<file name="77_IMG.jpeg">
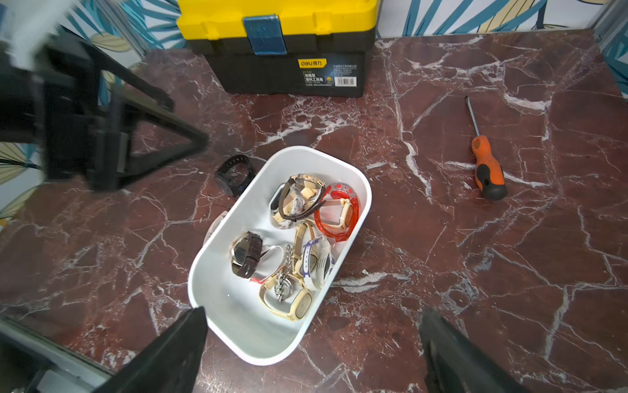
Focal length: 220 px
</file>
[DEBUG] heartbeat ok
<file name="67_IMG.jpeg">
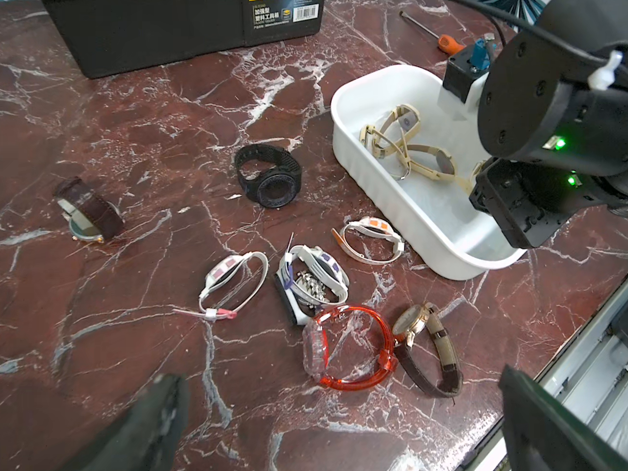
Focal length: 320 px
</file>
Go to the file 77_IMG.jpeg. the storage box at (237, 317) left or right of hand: Left.
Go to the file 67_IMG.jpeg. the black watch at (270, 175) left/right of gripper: Left.
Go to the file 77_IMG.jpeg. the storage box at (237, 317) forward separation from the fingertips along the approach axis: 5.2 in.
